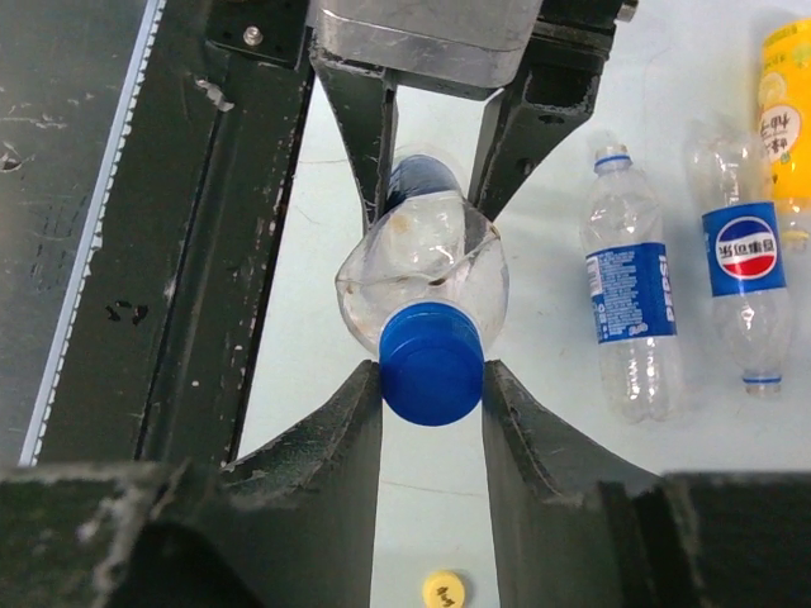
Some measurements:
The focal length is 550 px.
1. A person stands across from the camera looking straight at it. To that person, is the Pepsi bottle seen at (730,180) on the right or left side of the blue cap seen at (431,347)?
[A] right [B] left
[B]
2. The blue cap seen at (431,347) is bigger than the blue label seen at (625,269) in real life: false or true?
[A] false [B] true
[A]
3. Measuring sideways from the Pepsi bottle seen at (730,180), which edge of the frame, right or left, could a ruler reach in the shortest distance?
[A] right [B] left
[A]
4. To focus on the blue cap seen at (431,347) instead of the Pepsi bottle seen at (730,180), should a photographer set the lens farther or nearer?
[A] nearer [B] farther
[A]
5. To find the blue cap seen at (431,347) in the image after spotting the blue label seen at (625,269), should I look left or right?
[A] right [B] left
[B]
